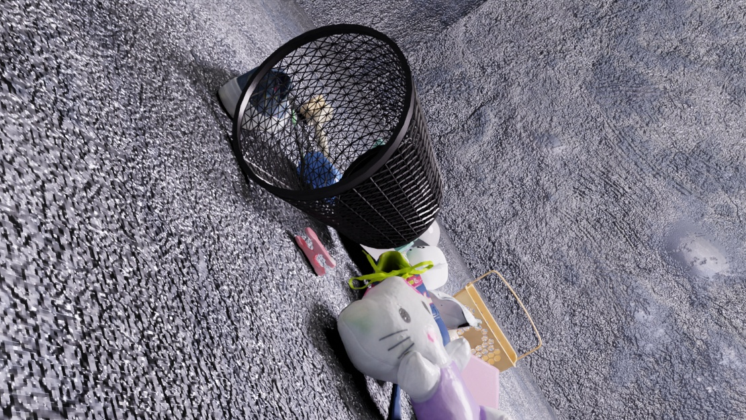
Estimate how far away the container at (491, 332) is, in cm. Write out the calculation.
Endpoints: (468, 282), (518, 360)
Actual span ≈ 18.8 cm
Apparent span = sqrt((518 - 468)^2 + (360 - 282)^2) = 93 px
Focal length ≈ 620 px
Distance from the camera = focal length * actual span / apparent span = 620 * 18.8 / 93 = 125.3 cm
